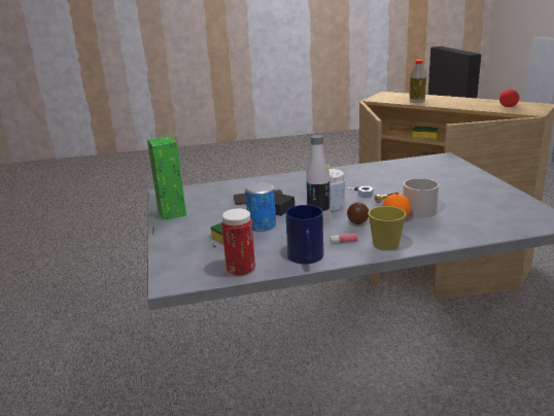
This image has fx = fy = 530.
What is the distance between the camera and the cup at column 386, row 230? Answer in m. Digits only.
1.20

If you stretched a string from the bottle at column 318, row 179 straight to the surface at column 167, row 191, how long would it be? Answer in m. Digits only.
0.42

Camera-to-bottle at column 318, row 179 range? Answer in m. Digits only.
1.32

Tell me the distance from the camera to the surface at column 414, row 184. Answer in m. Digits only.
1.44

